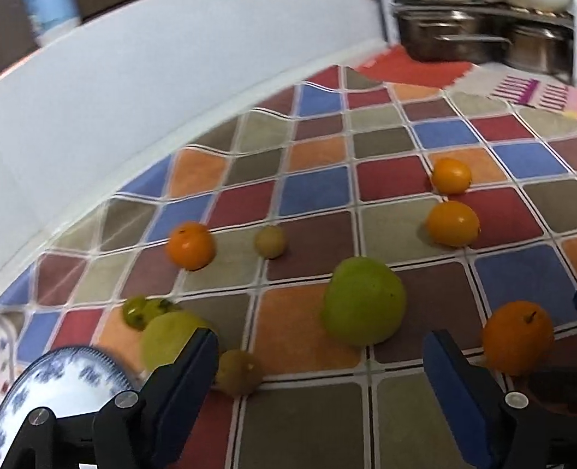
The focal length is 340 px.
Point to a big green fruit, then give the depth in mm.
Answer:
(363,309), 165 mm

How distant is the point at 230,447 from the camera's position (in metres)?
0.160

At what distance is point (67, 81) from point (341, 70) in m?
0.436

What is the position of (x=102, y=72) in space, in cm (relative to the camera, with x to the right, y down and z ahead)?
(-22.6, -19.3, 32.4)

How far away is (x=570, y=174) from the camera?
9.46 inches

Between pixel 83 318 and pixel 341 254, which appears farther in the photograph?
pixel 83 318

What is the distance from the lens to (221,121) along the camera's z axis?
440 millimetres

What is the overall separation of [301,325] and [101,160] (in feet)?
1.060

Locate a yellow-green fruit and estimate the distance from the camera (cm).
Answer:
[168, 339], 17.7 cm

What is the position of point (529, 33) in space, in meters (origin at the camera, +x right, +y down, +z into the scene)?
(0.436, -0.385, 0.422)

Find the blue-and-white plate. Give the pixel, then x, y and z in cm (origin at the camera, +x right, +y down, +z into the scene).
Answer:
[51,380], at (-21.0, 12.2, 21.9)

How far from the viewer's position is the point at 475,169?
28.5cm

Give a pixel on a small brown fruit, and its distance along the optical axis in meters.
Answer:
[238,371], 0.174 meters

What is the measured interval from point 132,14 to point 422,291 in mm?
432

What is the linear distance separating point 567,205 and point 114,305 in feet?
1.372

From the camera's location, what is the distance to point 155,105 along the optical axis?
38.8cm

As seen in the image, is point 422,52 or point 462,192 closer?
point 462,192

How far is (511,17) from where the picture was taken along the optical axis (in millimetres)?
452

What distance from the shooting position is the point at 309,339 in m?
0.203

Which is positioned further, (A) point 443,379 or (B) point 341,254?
(B) point 341,254

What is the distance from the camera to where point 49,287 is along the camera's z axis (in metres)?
0.325
